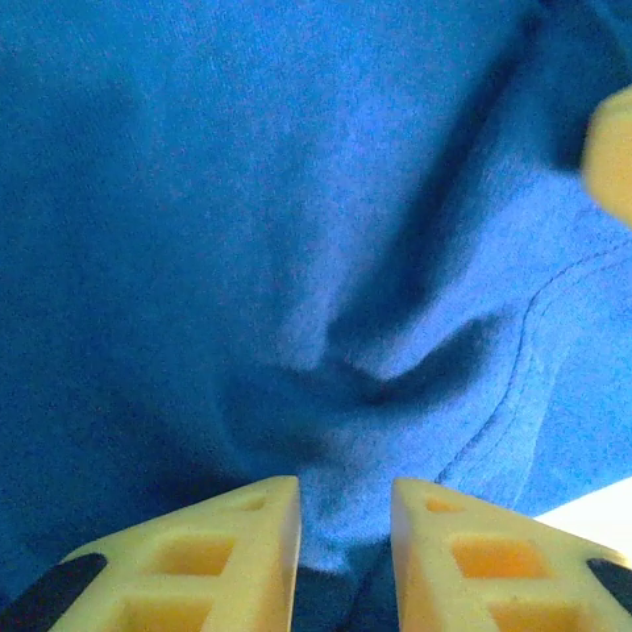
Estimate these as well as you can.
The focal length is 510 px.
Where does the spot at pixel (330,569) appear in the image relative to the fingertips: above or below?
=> The spot at pixel (330,569) appears below the fingertips in the image.
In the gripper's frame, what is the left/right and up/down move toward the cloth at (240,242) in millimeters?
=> The move is 22 mm to the left and 39 mm up.
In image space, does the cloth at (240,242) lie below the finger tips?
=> No.
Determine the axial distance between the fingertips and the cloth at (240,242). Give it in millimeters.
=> Estimated 31 mm.
